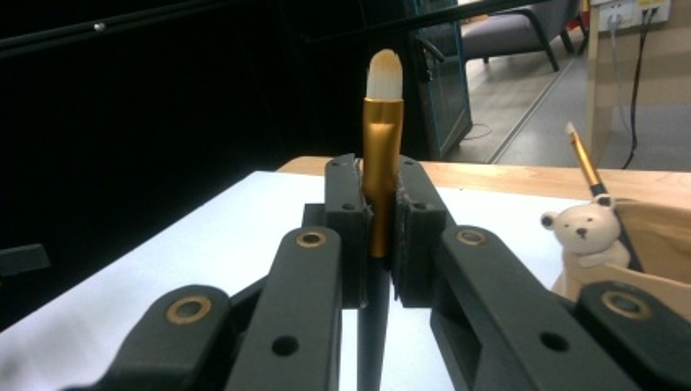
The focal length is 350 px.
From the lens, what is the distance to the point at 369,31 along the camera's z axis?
1253mm

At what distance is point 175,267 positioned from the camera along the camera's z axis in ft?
1.479

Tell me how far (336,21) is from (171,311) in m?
1.463

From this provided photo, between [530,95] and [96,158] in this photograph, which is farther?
[530,95]

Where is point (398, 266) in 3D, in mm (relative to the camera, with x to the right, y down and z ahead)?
(14, 18, 90)

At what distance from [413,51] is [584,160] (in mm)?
1329

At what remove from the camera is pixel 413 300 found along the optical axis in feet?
0.292

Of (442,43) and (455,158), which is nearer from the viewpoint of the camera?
(442,43)

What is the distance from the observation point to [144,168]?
1.100 meters

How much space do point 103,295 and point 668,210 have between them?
1.824 ft

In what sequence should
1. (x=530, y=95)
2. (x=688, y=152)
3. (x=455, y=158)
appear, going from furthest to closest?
(x=530, y=95), (x=455, y=158), (x=688, y=152)

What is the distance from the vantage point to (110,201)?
1.033 metres

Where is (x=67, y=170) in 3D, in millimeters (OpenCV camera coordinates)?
(-751, -71, 951)

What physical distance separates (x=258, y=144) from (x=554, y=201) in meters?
1.238

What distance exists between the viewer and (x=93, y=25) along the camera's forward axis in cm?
96.8

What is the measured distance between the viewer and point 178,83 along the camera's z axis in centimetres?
116.4

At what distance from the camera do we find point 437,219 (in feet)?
0.273
